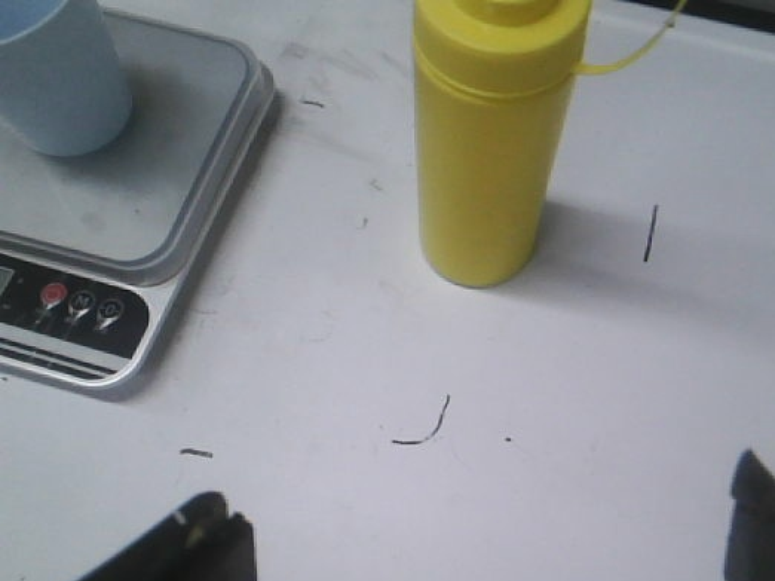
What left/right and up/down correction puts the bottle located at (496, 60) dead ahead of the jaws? Right 0.4 cm; up 7.2 cm.
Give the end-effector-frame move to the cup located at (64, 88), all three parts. Left 17.9 cm; up 6.1 cm; forward 23.5 cm.
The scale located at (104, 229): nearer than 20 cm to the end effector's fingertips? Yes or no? No.
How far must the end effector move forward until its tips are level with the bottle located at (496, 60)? 16.3 cm.
